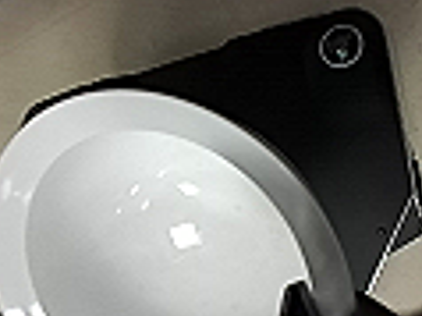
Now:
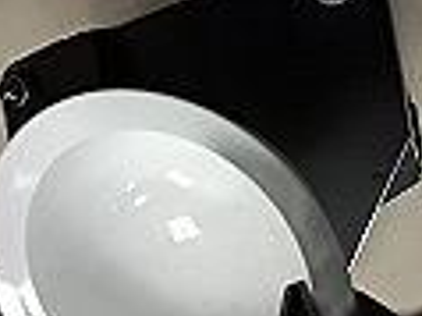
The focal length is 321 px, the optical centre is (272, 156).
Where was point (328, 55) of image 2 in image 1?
[334, 113]
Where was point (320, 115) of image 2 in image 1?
[326, 169]
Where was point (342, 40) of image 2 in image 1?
[347, 100]
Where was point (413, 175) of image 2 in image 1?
[416, 230]
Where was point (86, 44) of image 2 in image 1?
hidden
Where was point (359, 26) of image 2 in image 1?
[364, 88]
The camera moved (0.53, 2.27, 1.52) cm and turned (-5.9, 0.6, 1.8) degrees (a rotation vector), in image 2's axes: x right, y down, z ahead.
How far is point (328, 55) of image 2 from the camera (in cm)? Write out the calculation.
In image 1: (334, 113)
Lens distortion: small
With the camera's turn undone = (334, 113) rotated by (5.9, -0.6, -1.8) degrees = (330, 77)
Shift in y = 77 - 55 = 22 px
Pixels from centre = 77 - 156 = -79 px
Depth = (focal length * move down - pixels from centre * move ahead) / shift = (321 * 2.27 - (-79) * 1.52) / 22 = (728.67 - (-120.08)) / 22 = 848.75 / 22 = 38.6 cm
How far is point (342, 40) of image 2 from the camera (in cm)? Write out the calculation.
In image 1: (347, 100)
Lens distortion: small
With the camera's turn undone = (347, 100) rotated by (5.9, -0.6, -1.8) degrees = (343, 63)
Shift in y = 63 - 40 = 23 px
Pixels from centre = 63 - 156 = -93 px
Depth = (focal length * move down - pixels from centre * move ahead) / shift = (321 * 2.27 - (-93) * 1.52) / 23 = (728.67 - (-141.36)) / 23 = 870.03 / 23 = 37.8 cm
